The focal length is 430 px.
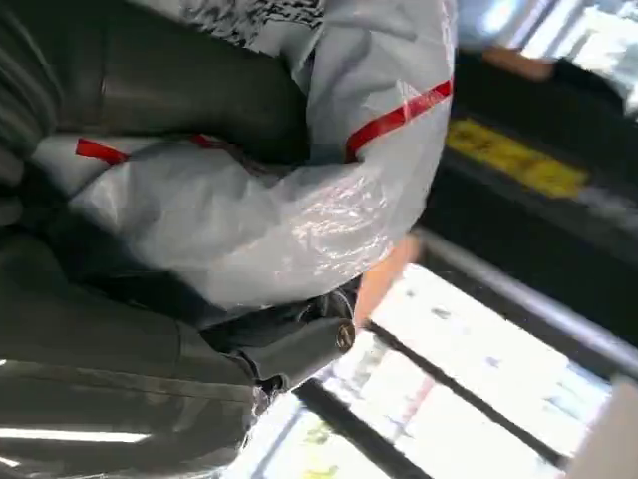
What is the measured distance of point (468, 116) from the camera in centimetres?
34.0

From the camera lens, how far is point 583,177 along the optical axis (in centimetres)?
29.9

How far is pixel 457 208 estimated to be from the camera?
1.055ft

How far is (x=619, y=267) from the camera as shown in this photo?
0.275 metres

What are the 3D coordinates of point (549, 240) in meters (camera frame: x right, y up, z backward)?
(0.157, -0.001, -0.293)

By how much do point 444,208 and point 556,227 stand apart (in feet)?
0.251

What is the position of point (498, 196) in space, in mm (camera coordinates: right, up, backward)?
(130, 31, -313)

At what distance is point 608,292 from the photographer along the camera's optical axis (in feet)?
0.895

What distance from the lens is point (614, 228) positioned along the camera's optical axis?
28.3 centimetres

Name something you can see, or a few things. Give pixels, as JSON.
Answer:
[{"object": "parcel", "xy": [271, 210]}]

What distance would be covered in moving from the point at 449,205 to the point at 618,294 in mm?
122

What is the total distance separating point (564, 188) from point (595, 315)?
0.089m

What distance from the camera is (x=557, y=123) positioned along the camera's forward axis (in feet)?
1.035

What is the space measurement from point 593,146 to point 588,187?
0.103 ft

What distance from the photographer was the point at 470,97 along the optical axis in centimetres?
34.4
